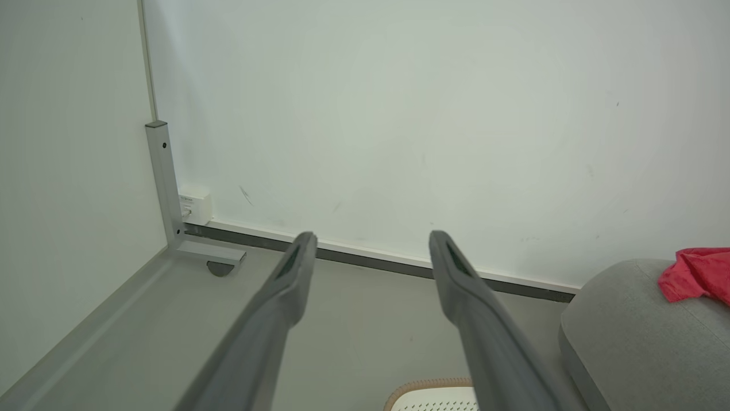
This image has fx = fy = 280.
> Given the surface at [152, 336] and the surface at [388, 235], return the one closer to the camera.
the surface at [152, 336]
> Along the viewing direction, how far away is the surface at [88, 73] (cm)?
42.3cm
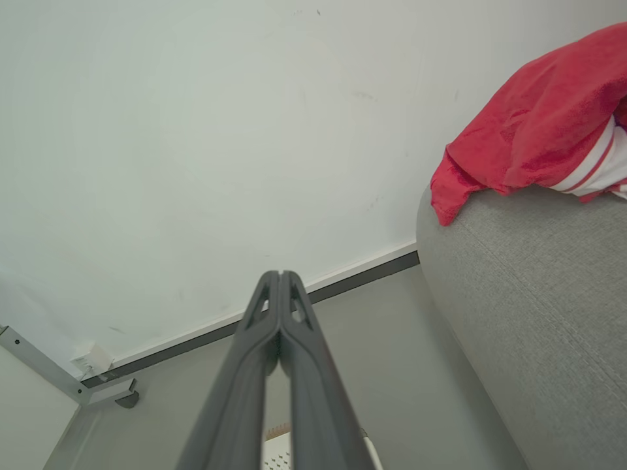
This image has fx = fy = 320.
> Given the surface at [540, 183] and the surface at [164, 197], return the one closer to the camera.
the surface at [540, 183]
> Along the viewing direction, how far away is the surface at [450, 353] (cm)?
60.3cm
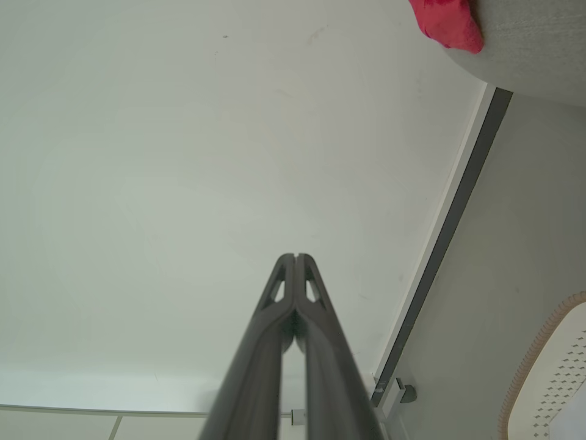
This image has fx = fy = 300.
> Given the surface at [210, 53] and the surface at [93, 388], return the one closer to the camera.
the surface at [210, 53]
> Along the viewing direction, how far away is the surface at [198, 188] (cm)?
69.4cm
